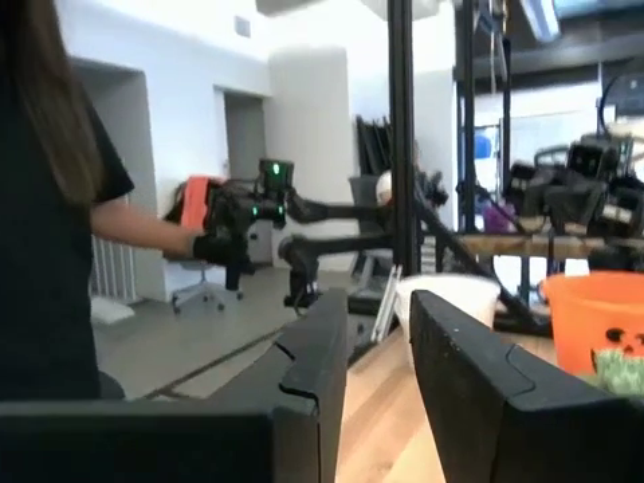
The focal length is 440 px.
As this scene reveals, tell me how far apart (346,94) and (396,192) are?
4444mm

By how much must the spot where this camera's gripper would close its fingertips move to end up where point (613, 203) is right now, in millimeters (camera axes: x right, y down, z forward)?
(363, -68, 435)

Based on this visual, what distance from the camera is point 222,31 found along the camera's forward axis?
4774mm

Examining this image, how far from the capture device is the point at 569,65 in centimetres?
422.7

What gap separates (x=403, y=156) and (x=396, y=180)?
4.5 centimetres

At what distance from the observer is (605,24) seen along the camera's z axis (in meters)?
4.049

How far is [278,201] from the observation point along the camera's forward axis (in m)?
0.912

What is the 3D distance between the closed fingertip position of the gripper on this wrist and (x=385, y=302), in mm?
690

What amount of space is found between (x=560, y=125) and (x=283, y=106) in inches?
121.05

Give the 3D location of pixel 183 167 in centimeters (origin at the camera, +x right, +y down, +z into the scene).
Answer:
(-143.3, -77.2, 461.5)

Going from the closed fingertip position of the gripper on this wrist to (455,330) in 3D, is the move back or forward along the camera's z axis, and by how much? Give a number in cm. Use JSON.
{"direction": "back", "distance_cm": 2.9}

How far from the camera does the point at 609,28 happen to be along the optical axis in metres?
4.041

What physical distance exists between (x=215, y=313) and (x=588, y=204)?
3.966 meters

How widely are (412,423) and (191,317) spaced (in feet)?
12.754

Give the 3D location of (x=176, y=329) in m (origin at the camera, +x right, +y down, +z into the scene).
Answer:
(-1.228, 0.743, 3.780)

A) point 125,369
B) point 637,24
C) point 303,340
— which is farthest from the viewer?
point 637,24

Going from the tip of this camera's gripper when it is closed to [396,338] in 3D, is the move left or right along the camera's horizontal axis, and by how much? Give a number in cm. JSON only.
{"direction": "right", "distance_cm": 10.8}

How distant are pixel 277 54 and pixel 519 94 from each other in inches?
110.82

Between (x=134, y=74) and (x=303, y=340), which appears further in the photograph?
(x=134, y=74)

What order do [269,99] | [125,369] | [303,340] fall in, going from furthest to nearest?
[269,99]
[125,369]
[303,340]

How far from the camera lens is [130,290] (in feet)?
16.211

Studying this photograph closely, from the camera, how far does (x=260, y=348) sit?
3285 mm

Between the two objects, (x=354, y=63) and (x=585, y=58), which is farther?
(x=354, y=63)

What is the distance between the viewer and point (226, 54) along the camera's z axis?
485.3 centimetres

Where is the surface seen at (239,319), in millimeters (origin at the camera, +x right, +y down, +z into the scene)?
(-731, 699, 3956)

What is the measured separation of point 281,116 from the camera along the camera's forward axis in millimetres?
5334
